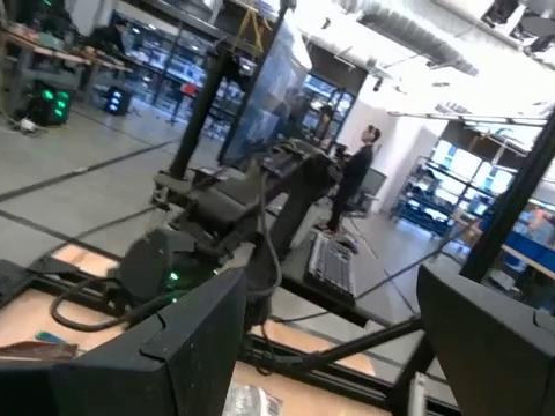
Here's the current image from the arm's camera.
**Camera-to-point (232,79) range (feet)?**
3.6

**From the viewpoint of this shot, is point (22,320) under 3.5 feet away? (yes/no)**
yes

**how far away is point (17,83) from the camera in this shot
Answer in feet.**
12.9

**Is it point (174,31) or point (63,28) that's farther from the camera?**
point (174,31)

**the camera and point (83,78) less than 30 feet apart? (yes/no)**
yes

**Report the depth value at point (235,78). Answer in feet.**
3.6

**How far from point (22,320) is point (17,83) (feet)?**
14.1

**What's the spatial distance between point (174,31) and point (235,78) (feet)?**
15.7

